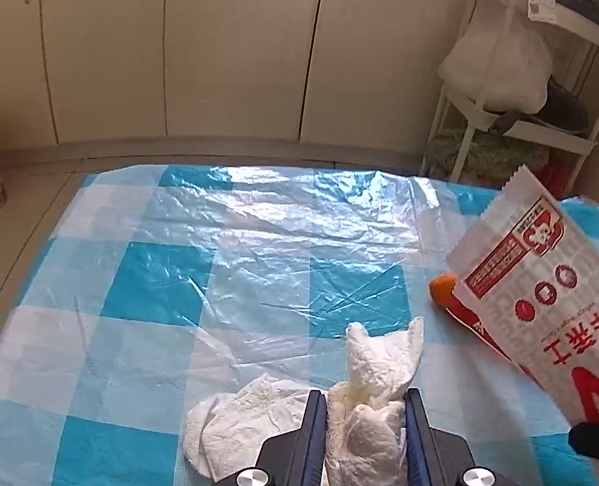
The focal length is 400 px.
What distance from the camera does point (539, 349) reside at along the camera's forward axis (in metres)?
0.149

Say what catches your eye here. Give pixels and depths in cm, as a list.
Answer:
- crumpled white tissue (369, 439): 9.4 cm
- table (154, 282): 21.3 cm

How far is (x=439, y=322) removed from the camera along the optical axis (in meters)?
0.209

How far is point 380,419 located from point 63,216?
0.254m

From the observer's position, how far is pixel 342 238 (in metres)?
0.253

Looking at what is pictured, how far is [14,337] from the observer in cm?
17.5

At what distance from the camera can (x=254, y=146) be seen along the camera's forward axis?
1.103 metres

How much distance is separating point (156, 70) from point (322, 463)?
105.9 cm

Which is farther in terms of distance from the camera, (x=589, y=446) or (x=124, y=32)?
(x=124, y=32)

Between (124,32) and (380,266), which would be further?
(124,32)

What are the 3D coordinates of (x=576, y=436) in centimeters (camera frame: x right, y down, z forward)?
(12.4, 8.4, 13.4)

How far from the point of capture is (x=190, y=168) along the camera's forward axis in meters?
0.297

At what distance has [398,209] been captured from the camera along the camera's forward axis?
28.0cm

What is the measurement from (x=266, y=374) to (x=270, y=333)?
24 mm

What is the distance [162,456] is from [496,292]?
0.161m

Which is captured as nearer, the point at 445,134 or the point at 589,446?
the point at 589,446

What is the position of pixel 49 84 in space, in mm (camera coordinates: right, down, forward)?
(-720, -470, 919)

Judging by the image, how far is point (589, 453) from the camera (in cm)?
12.7
